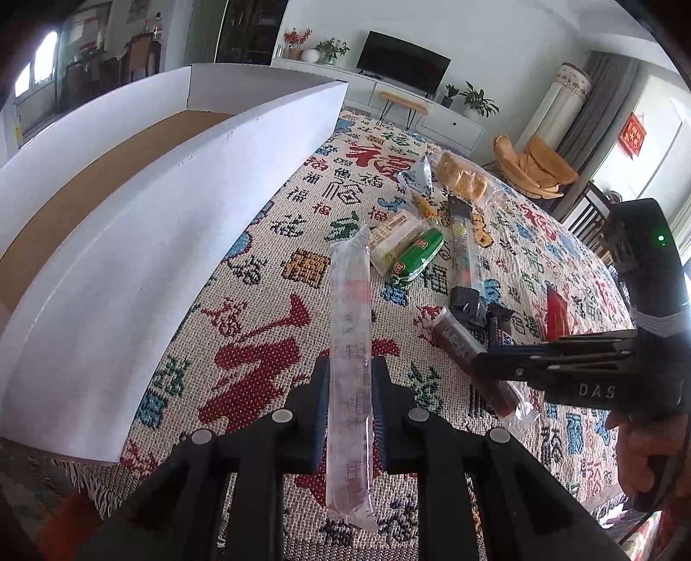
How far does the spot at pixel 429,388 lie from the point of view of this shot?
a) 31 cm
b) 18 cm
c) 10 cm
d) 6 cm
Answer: b
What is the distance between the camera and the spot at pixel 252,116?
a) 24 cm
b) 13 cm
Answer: b
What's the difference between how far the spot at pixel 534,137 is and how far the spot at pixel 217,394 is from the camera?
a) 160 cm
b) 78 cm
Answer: a
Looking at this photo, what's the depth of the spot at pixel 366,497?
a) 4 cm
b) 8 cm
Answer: b
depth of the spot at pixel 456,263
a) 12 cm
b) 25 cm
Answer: b
